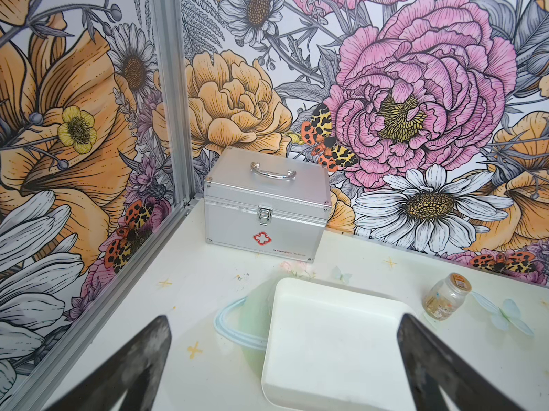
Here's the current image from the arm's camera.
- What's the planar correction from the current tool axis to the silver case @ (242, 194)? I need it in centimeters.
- Aligning the claw with the silver case @ (242, 194) in the end effector's frame takes 8.7 cm left and 10.8 cm down.
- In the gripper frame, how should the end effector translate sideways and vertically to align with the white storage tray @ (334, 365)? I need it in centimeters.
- It's 7.8 cm right and 31.8 cm down in the gripper's frame.
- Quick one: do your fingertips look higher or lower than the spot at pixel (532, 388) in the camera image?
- In the camera image, the fingertips appear higher than the spot at pixel (532, 388).
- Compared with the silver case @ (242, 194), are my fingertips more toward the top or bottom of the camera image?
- The fingertips are nearer the bottom of the camera image than the silver case @ (242, 194).
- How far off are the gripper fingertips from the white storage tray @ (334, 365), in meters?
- I estimate 0.365 m.
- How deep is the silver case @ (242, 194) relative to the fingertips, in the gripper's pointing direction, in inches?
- About 13.5 in.
